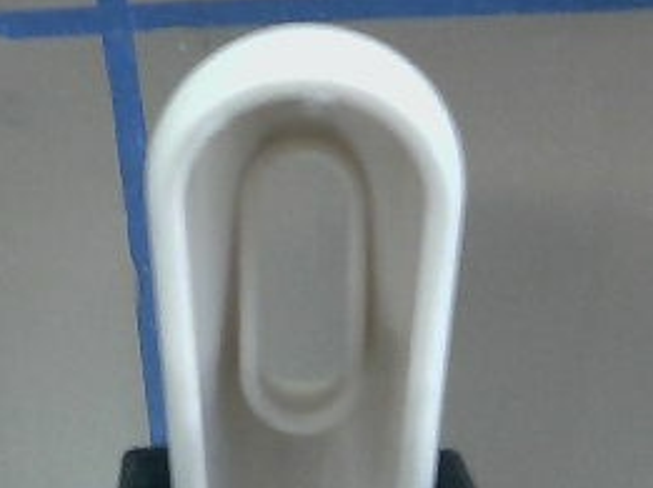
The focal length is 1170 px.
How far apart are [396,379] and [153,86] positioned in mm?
277

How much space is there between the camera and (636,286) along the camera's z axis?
0.456 metres

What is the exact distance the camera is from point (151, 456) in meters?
0.145

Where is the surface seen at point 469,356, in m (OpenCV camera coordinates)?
(0.056, 0.044, 0.471)

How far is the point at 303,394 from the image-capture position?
156 mm

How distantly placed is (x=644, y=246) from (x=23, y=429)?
25.6 cm

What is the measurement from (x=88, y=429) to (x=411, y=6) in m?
0.222

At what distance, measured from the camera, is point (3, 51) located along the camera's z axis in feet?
1.253

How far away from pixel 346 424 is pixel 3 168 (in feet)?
0.942

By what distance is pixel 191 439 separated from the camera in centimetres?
13.2

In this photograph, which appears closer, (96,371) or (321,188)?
(321,188)

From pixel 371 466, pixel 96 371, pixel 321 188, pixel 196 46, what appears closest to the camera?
pixel 371 466

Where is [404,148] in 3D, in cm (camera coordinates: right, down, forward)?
(0.8, -1.0, 11.9)

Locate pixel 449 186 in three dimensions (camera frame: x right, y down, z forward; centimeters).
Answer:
(1.2, -0.6, 11.9)

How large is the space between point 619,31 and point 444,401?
0.552ft

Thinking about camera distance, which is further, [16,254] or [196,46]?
[16,254]

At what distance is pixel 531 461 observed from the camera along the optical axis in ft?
1.657

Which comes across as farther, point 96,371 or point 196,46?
point 96,371

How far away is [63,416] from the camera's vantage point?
476 millimetres

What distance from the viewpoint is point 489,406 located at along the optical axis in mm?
486

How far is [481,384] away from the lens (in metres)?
0.479

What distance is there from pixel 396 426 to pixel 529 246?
31.3 centimetres

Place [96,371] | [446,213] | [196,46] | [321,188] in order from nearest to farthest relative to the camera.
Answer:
[446,213], [196,46], [321,188], [96,371]
